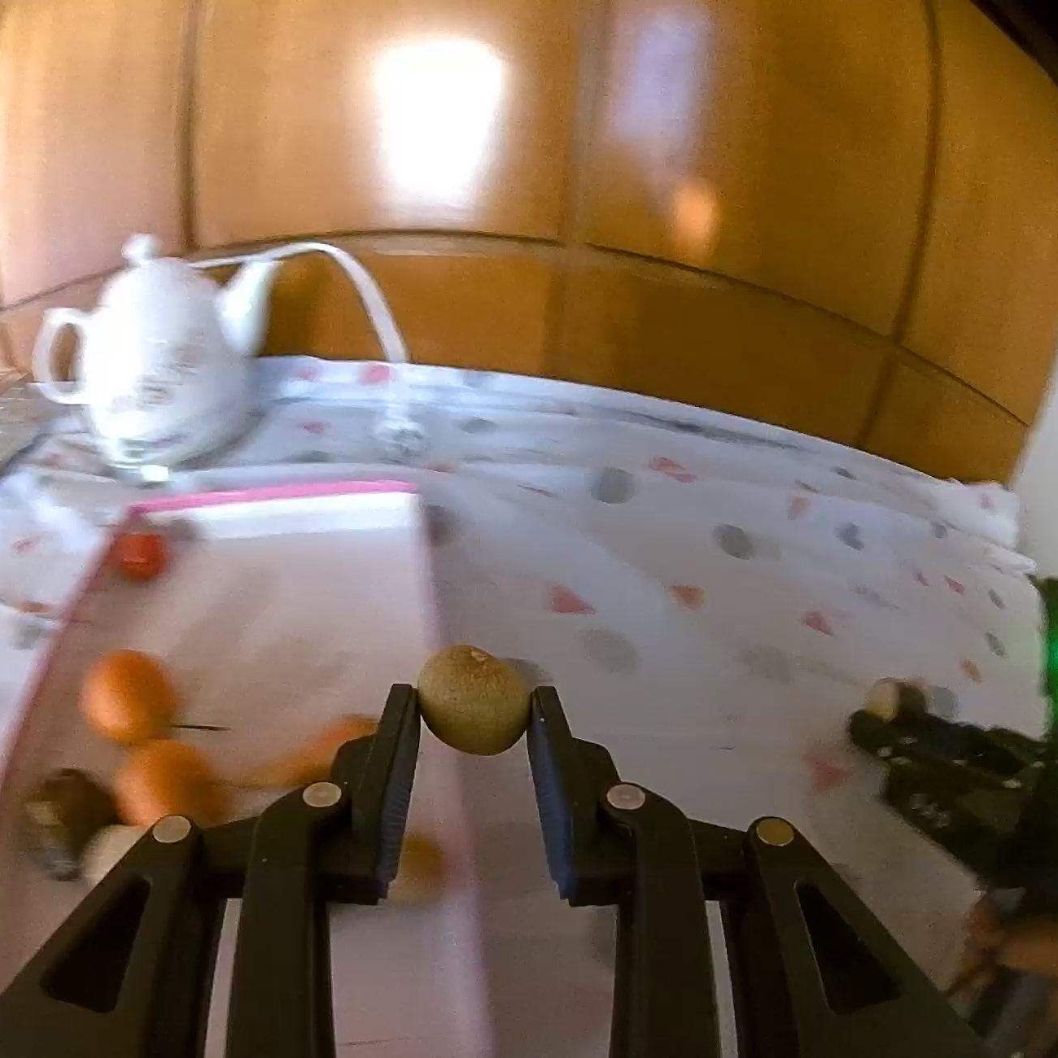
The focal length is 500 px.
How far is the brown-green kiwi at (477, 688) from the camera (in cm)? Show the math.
Real size ≈ 2.4 cm
Endpoints: (455, 748), (490, 654)
Size in the image = √((490 − 455)² + (748 − 654)²) = 100 px
Depth = focal length × real size ÷ size in the image = 500 × 2.4 ÷ 100 = 12.0 cm
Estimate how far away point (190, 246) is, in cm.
37.6
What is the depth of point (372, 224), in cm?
37.0
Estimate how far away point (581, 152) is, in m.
0.312
